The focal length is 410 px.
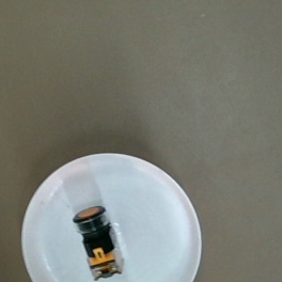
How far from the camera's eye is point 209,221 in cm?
43.1

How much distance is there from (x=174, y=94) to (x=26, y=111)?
0.158m

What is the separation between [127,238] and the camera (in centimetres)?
43.5

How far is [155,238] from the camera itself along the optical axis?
0.432 m

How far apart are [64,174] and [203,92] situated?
0.547ft

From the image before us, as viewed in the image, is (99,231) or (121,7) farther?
(121,7)

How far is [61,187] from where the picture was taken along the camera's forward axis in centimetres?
43.6

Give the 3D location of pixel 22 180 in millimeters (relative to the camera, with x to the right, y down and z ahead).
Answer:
(-129, 42, 442)

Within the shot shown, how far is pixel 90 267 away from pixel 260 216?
7.18 inches

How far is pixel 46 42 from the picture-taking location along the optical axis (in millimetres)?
436

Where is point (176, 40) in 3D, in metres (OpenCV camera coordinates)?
(0.036, -0.101, 0.427)

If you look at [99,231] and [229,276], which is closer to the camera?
[99,231]

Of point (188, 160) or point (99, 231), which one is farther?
point (188, 160)

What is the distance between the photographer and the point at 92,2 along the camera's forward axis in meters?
0.431

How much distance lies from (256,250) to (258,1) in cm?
25.3

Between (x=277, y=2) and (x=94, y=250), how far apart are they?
1.003ft

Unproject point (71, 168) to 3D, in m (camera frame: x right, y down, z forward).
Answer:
(-0.073, 0.028, 0.428)

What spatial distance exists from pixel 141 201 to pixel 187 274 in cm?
8.9

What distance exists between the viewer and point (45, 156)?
44.0cm

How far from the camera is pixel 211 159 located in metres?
0.429

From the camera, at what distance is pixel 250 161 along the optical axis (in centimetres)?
42.6
